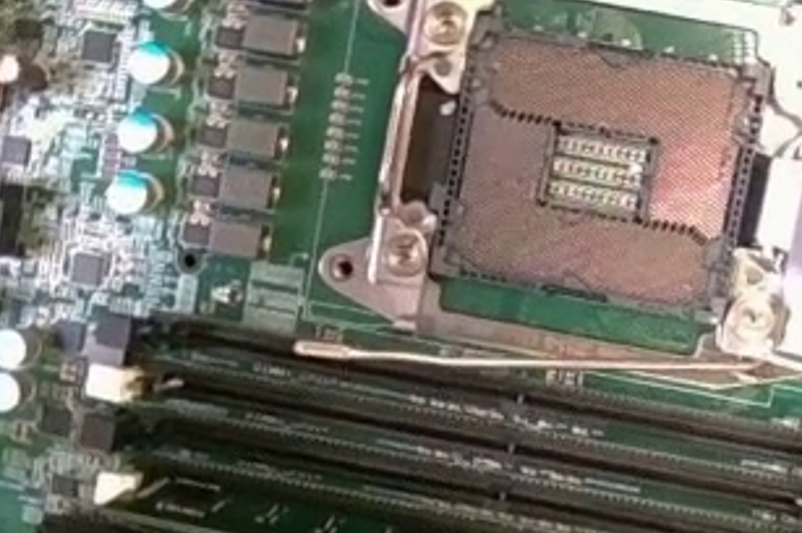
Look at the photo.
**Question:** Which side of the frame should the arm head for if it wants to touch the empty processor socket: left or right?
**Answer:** right

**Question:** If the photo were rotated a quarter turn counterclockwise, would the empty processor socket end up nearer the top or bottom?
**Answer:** top

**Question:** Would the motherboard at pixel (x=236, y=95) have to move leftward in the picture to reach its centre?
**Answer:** no

